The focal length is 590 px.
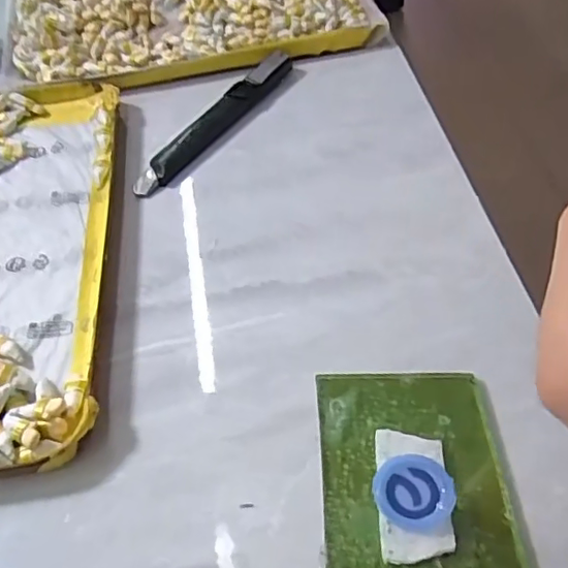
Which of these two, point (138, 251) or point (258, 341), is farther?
point (138, 251)

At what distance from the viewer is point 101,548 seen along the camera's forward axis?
20.7 cm

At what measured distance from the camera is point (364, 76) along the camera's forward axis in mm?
379

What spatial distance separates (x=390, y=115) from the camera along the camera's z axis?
35.3cm

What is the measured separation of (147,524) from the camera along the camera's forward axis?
0.694ft

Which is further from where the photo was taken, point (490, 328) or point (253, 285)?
point (253, 285)

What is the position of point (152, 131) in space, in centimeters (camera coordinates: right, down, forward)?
(-7.7, -8.8, 36.0)

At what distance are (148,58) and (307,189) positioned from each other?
148mm

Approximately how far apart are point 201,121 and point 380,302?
0.153 metres

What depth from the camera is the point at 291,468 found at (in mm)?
220

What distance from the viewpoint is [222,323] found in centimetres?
26.7

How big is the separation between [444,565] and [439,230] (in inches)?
6.31

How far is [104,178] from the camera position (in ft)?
1.060

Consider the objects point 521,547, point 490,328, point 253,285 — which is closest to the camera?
point 521,547

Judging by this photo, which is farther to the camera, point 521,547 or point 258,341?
point 258,341

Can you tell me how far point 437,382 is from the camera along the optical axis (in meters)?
0.234

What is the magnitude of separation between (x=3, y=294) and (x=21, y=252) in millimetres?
26

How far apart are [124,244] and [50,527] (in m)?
0.142

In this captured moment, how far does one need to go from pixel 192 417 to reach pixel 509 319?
14.1cm

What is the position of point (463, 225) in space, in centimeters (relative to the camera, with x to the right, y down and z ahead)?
(8.8, -2.8, 29.1)

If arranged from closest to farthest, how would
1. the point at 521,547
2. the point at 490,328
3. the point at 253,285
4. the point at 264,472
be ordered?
the point at 521,547, the point at 264,472, the point at 490,328, the point at 253,285

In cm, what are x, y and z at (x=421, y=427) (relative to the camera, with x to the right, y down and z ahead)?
(5.3, 5.5, 22.1)

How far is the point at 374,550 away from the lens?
0.195 m
